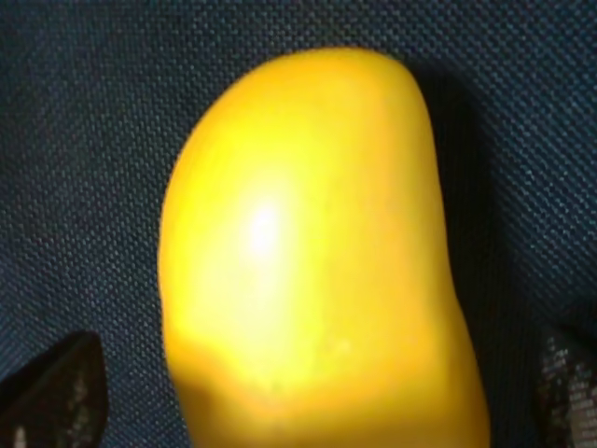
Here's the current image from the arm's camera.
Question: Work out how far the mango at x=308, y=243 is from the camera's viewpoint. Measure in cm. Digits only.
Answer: 9.6

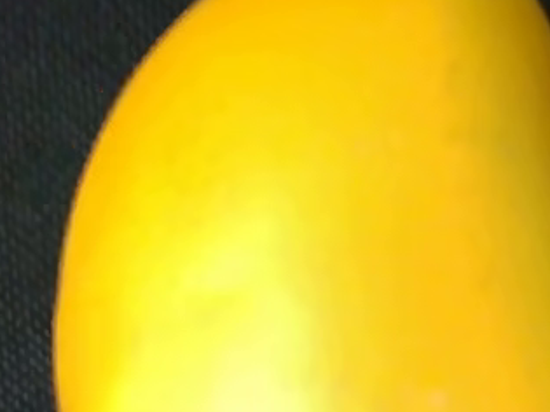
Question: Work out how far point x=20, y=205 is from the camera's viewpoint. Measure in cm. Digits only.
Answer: 17.2

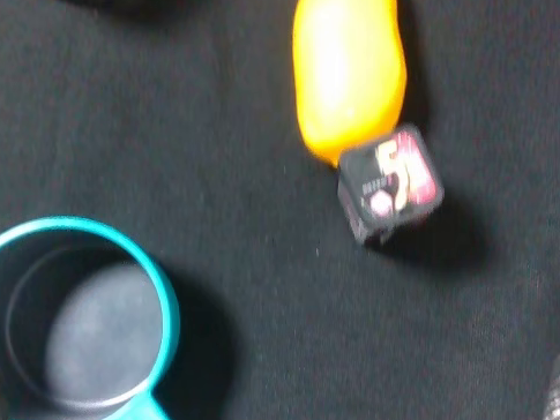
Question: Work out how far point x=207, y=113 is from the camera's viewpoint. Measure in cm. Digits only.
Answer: 43.3

